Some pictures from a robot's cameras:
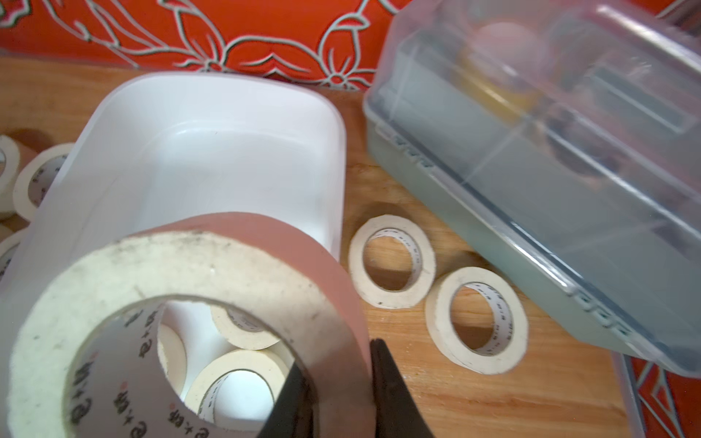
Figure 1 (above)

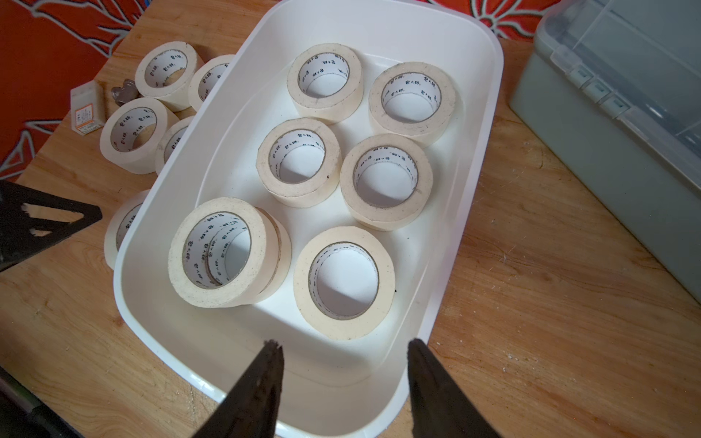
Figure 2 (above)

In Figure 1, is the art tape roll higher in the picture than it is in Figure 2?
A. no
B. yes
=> A.
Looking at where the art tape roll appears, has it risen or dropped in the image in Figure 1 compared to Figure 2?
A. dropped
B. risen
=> A.
